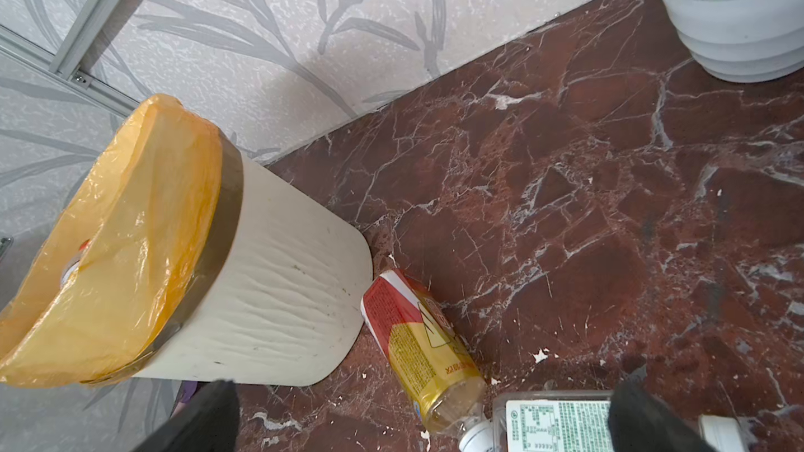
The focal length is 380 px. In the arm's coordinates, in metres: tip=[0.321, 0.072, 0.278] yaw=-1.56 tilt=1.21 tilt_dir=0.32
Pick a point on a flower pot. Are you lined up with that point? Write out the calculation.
Flower pot: at (753, 36)
Where the gripper would land if lowered vertically: (646, 447)
Offset right in the image ≈ 0.160 m
Offset up in the image ≈ 0.222 m
Image right, in the arm's axes = (cos(yaw), sin(yaw)) = (cos(-1.56), sin(-1.56)) = (0.011, -1.000)
Image up, in the arm's axes = (-sin(yaw), cos(yaw)) = (1.000, 0.011)
Move = offset right × image right + offset up × image up = 0.160 × (0.011, -1.000) + 0.222 × (1.000, 0.011) = (0.224, -0.158) m
Target = tip + move = (0.321, 0.072) + (0.224, -0.158) = (0.545, -0.086) m
Length of the move = √(0.224² + (-0.158)²) = 0.274 m
Lined up (within 0.02 m)? 0.274 ≥ 0.02, so no
